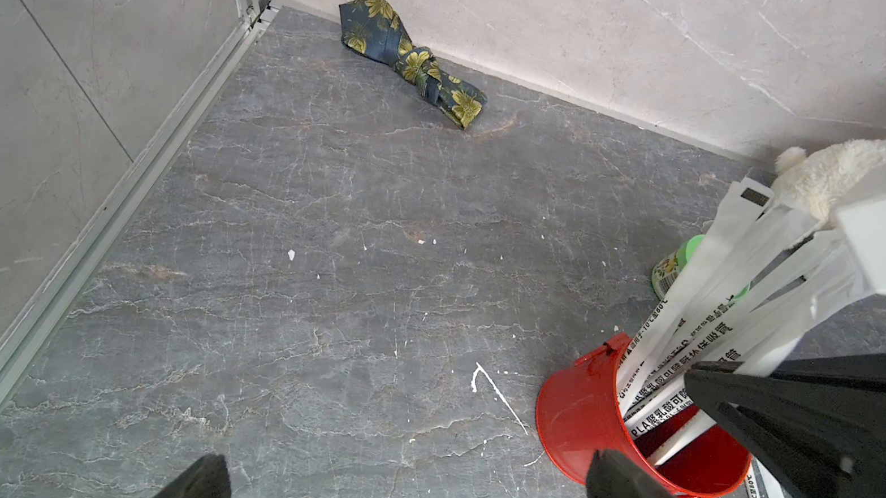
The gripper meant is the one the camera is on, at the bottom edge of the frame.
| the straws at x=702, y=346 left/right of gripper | right |
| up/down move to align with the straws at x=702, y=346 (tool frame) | down 0.046 m |
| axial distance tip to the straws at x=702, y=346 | 0.107 m |
